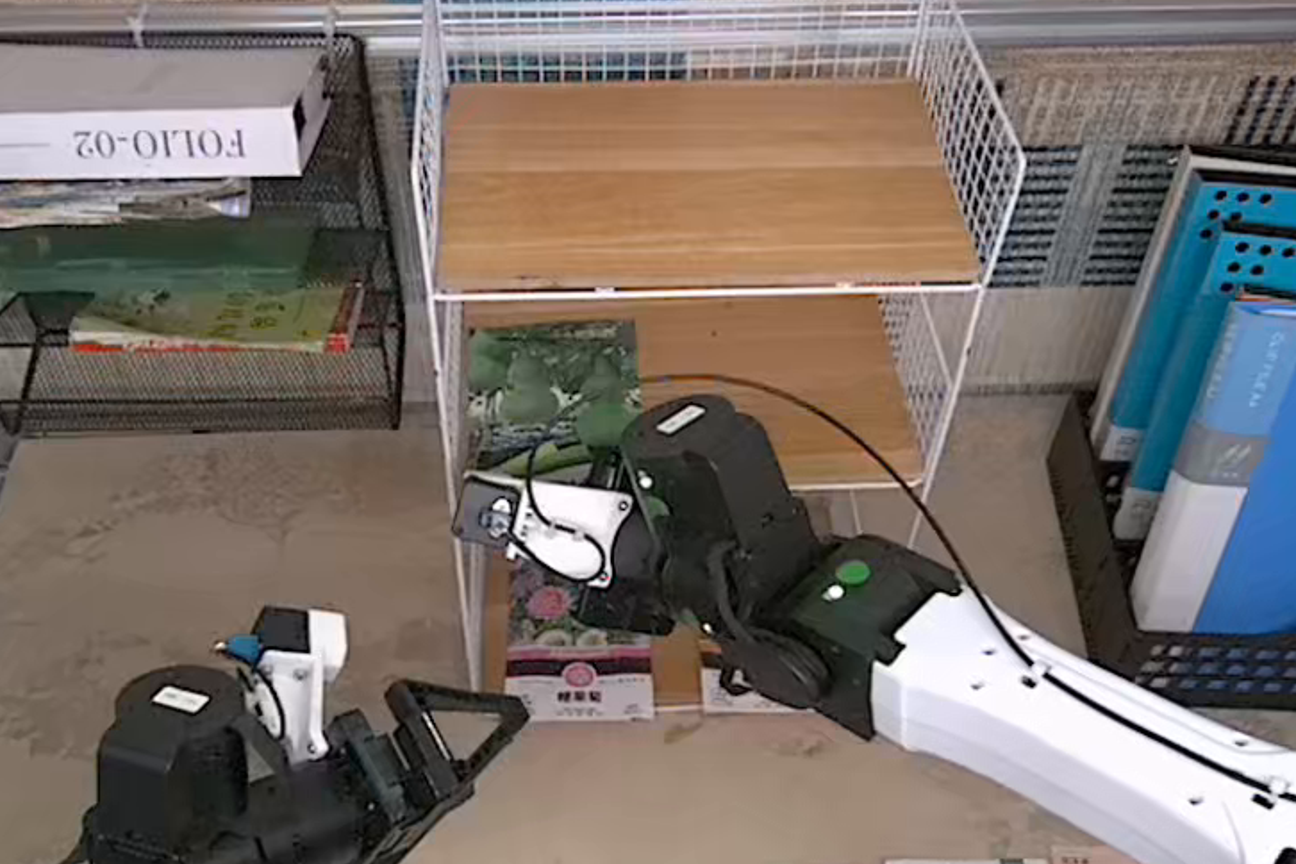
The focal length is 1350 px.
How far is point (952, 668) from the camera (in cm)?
56.5
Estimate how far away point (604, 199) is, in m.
0.765
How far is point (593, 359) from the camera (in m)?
0.907
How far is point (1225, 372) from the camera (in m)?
0.867
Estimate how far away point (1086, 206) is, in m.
1.120
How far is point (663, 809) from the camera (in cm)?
100.7
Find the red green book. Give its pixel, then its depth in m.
(225, 318), 1.023 m
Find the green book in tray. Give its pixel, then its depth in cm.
(134, 257), 97.1 cm
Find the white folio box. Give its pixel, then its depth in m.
(265, 104), 0.803 m
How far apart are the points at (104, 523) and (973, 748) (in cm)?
83.1
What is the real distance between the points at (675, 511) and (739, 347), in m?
0.331
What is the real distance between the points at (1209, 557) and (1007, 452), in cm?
27.9
